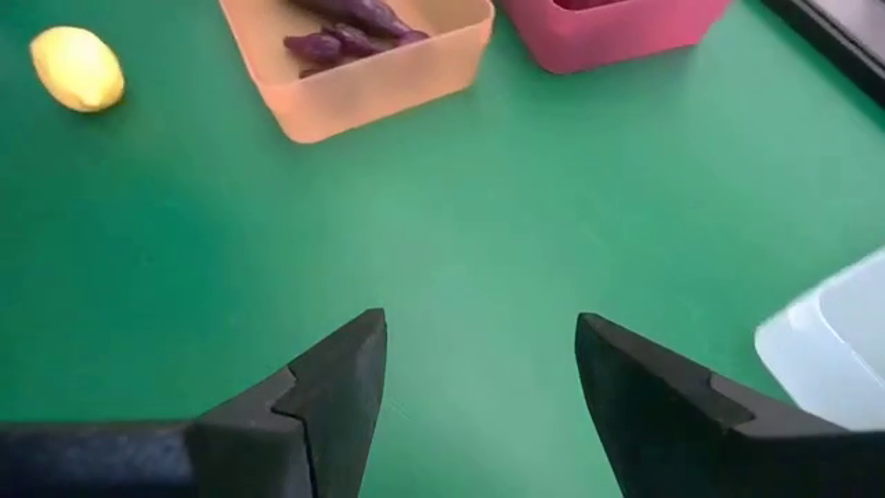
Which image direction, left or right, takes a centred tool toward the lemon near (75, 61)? left
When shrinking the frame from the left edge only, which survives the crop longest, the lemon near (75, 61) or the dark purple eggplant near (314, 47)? the dark purple eggplant
